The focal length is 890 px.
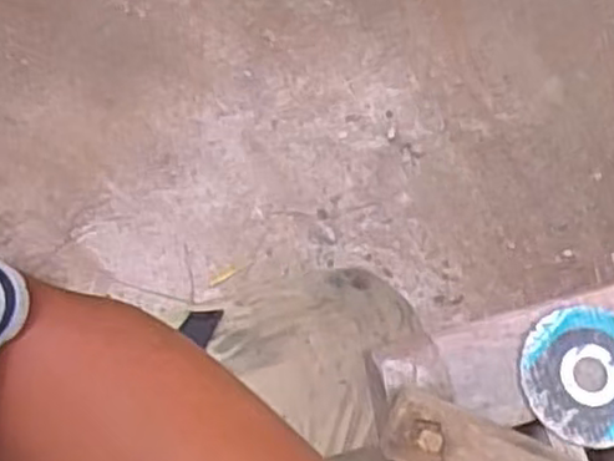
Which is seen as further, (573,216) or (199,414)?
(573,216)

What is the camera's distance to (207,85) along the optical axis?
1.02 meters

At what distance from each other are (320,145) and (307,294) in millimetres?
366

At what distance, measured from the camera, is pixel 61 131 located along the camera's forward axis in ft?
3.26

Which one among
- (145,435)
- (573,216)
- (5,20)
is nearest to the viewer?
(145,435)

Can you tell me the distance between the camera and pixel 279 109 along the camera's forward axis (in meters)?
1.00

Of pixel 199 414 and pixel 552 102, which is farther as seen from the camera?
pixel 552 102

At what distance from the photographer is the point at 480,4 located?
1081 mm

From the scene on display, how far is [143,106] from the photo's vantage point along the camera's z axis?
1.01 metres

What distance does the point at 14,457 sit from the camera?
34.5 centimetres

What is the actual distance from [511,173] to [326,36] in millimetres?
273

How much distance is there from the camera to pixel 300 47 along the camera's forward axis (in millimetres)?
1046

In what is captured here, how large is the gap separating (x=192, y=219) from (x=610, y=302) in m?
0.59

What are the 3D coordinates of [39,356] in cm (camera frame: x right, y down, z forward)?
(-10.0, 4.7, 32.9)

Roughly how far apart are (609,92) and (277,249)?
0.43 meters

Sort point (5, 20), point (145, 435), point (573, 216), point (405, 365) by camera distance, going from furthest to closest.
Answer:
point (5, 20), point (573, 216), point (405, 365), point (145, 435)

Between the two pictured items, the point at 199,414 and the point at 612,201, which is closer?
the point at 199,414

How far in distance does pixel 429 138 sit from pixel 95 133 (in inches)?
14.88

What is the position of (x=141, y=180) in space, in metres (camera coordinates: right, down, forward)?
(-0.183, -0.056, 0.969)

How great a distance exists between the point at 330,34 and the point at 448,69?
147 mm

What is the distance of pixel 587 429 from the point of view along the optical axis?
1.321 feet

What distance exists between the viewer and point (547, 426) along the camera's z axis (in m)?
0.40

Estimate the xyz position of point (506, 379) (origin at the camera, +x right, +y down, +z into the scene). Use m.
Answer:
(0.090, 0.067, 0.408)
